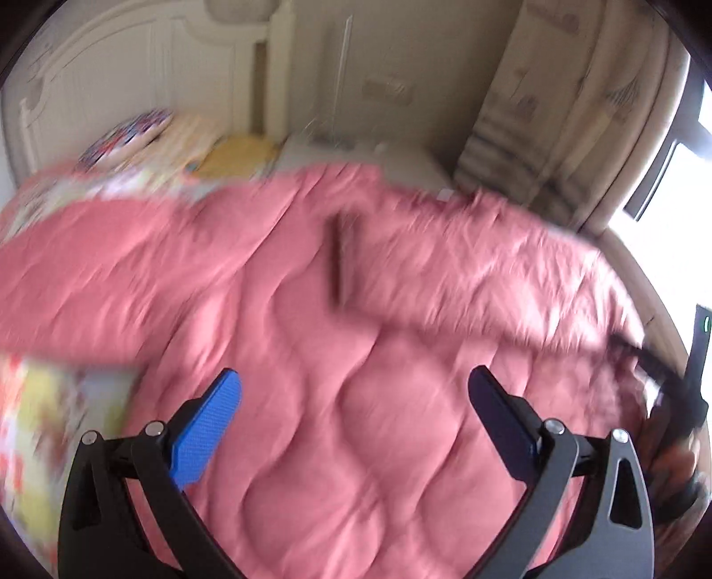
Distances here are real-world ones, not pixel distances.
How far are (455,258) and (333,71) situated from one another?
89.2cm

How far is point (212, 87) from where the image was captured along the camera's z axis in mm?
655

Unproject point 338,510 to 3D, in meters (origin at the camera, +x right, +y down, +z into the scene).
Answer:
(-0.009, 0.115, 0.112)

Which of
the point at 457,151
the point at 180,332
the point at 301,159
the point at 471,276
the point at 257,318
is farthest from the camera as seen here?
the point at 457,151

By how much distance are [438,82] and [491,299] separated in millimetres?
969

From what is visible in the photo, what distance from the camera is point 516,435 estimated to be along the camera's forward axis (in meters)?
0.065

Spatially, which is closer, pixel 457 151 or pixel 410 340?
pixel 410 340

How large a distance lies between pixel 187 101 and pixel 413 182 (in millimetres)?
863

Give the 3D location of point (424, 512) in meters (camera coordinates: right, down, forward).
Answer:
(0.039, 0.124, 0.114)

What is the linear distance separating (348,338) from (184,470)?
0.137 meters

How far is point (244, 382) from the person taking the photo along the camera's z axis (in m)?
0.148

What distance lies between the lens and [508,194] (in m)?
0.713

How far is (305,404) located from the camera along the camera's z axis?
0.149 metres

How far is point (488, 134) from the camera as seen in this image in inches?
25.70

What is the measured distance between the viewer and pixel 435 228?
25.6cm

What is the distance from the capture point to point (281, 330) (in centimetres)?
17.7

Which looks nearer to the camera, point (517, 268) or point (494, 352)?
point (494, 352)

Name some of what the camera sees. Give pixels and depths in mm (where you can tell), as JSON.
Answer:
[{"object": "coat", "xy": [356, 401], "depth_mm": 155}, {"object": "curtain", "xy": [556, 112], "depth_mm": 462}, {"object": "headboard", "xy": [134, 80]}]
